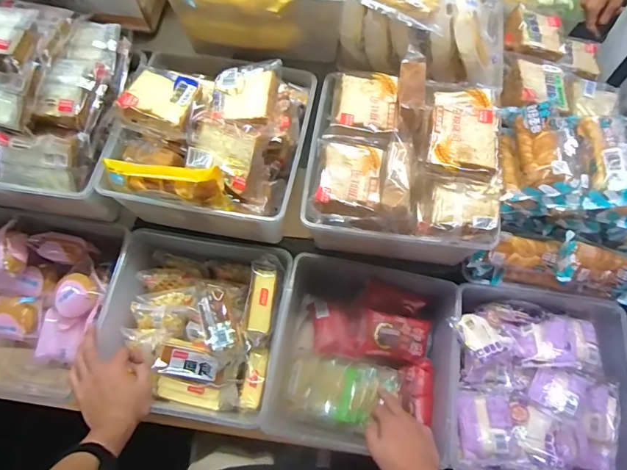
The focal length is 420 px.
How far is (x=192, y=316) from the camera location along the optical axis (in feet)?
2.61

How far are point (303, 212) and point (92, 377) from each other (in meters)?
0.41

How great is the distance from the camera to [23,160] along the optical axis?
2.188 feet

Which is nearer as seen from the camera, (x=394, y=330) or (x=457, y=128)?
(x=457, y=128)

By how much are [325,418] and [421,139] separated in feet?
1.61

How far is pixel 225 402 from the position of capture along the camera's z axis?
716 mm

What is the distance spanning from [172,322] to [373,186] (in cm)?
45.1

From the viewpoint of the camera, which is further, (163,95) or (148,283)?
(148,283)

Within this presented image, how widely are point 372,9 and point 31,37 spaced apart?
0.49 meters

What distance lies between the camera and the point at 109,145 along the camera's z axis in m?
0.69

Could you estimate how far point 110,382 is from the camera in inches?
25.19

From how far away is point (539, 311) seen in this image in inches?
30.92

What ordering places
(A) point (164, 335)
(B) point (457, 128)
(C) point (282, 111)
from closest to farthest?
(B) point (457, 128) → (C) point (282, 111) → (A) point (164, 335)

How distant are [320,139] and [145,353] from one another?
18.86 inches

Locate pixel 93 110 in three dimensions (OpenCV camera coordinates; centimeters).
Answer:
(-34.1, -19.4, 67.6)

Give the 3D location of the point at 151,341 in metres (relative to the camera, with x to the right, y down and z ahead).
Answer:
(-0.286, 0.190, 0.766)

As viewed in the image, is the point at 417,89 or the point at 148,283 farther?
the point at 148,283

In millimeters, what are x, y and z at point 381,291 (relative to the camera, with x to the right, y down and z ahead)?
(131, 109, 801)

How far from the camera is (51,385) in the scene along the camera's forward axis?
32.90 inches

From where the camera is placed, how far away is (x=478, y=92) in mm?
686

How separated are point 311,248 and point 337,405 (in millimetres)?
280

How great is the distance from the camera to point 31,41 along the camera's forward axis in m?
0.62

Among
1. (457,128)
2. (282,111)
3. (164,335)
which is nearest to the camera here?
(457,128)
